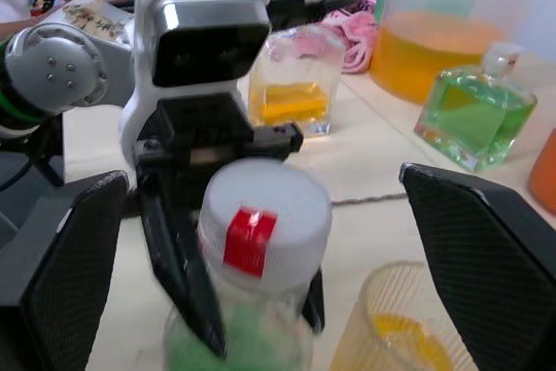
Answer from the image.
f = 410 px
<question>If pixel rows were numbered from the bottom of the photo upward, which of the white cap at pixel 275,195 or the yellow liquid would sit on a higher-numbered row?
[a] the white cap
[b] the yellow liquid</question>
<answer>b</answer>
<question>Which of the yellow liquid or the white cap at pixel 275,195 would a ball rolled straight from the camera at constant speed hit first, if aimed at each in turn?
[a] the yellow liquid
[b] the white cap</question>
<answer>b</answer>
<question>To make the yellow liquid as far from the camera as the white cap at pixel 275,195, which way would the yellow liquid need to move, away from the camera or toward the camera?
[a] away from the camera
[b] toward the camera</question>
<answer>b</answer>
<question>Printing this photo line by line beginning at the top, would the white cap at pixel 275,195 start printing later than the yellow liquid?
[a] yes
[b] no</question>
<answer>a</answer>
